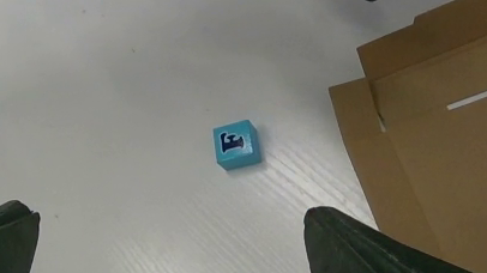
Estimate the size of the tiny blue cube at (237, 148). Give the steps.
Actual size ≈ 3.2 cm
Endpoints: (232, 124), (241, 166)
Size in the image = √((241 − 232)² + (166 − 124)²) = 43 px
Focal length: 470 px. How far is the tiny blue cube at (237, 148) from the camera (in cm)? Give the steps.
Distance = focal length × actual size ÷ size in the image = 470 × 3.2 ÷ 43 = 35.0 cm
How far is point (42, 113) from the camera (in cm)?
47.1
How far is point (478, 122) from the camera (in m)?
0.295
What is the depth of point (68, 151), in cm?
43.9
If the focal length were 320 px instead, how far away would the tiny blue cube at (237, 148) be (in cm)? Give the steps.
Distance = focal length × actual size ÷ size in the image = 320 × 3.2 ÷ 43 = 23.8 cm
